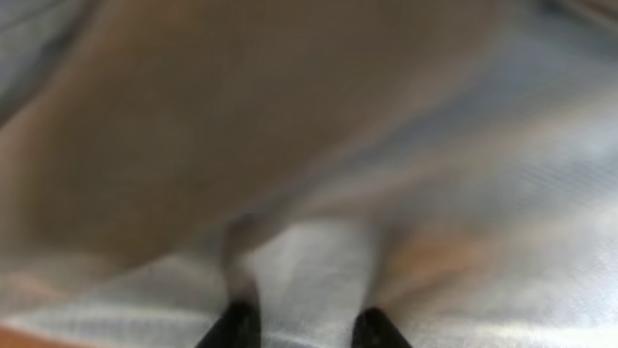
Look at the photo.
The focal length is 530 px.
Prompt: Please tell me the depth of pixel (176, 202) as seen from the camera.
Response: roughly 9.0 cm

Prompt: Work out how far pixel (218, 17) is from pixel (564, 173).
Response: roughly 5.7 cm

Prompt: What distance is pixel (274, 340) from the camera at?
Response: roughly 10.7 cm

Prompt: Could you check if pixel (351, 156) is closer to the camera than 20 cm? Reply YES or NO.
Response: YES

Prompt: I want to know how far pixel (564, 173) is from the camera.
Response: roughly 8.2 cm

